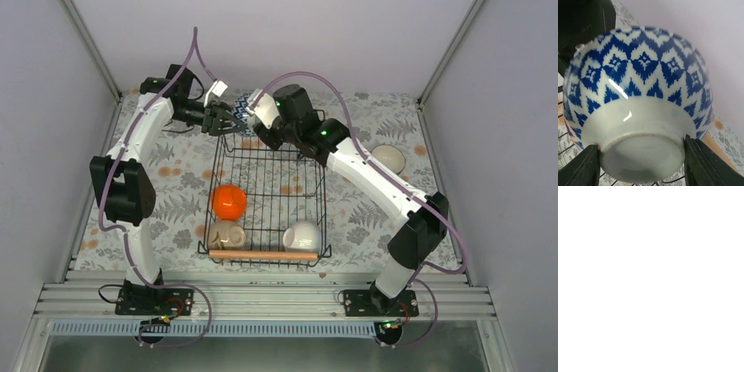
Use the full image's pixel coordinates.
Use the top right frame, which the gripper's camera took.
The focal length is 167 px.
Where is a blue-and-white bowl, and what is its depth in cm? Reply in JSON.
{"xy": [637, 77], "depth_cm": 9.3}
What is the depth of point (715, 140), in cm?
47.2
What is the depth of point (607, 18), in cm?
11.5
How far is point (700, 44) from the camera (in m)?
0.46
